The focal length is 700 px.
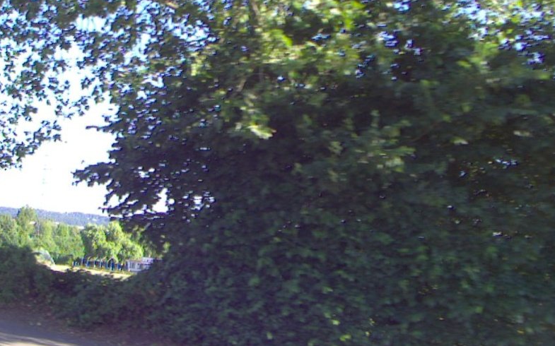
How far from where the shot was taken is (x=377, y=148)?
8040mm

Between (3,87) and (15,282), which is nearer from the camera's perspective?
(15,282)

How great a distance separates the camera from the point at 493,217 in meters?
9.38

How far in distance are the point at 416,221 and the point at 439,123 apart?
1420mm

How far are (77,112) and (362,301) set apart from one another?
5.74m

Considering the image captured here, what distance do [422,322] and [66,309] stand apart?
6067mm

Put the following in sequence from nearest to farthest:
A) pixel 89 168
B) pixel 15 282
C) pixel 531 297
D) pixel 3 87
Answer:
pixel 531 297 < pixel 89 168 < pixel 15 282 < pixel 3 87

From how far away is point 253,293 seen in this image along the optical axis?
9636mm

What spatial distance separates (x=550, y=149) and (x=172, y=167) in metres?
5.01

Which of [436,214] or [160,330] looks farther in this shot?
[160,330]

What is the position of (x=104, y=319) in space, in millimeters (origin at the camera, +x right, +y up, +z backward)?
(-2831, -2326, -11146)

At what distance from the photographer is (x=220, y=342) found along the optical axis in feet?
33.1

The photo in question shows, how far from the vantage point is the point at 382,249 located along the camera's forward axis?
376 inches

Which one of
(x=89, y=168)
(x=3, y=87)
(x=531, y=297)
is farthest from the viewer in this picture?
(x=3, y=87)

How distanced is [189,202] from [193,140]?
1036 mm

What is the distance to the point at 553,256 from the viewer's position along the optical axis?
9.38m

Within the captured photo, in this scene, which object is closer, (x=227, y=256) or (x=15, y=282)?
(x=227, y=256)

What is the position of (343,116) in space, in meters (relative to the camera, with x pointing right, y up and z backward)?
(0.81, 0.68, -9.43)

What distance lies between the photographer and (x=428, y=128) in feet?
29.0

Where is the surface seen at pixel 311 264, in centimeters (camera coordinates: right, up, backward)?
(44, -120, -970)

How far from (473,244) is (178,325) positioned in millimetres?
4181

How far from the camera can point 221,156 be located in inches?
388

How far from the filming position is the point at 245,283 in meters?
9.87
